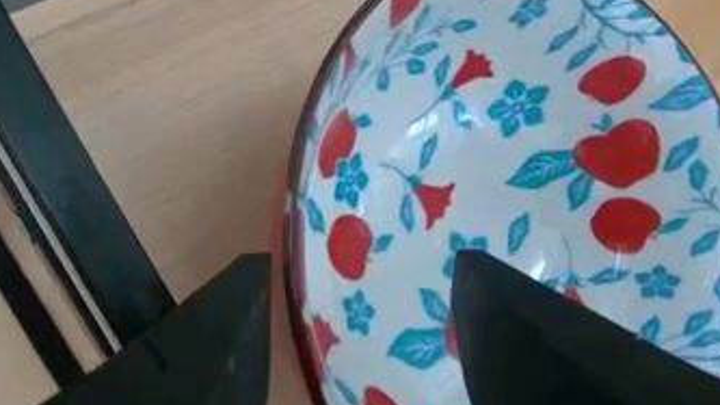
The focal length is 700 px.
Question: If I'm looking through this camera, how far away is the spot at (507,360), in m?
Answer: ~0.088 m

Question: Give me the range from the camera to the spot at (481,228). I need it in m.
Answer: ~0.176 m

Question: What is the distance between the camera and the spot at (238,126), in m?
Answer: ~0.159 m

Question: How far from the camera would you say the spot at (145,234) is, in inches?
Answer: ~5.7 in

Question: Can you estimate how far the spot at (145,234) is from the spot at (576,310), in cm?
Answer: ~9.2 cm

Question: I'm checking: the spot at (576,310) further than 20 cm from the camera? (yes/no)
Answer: no

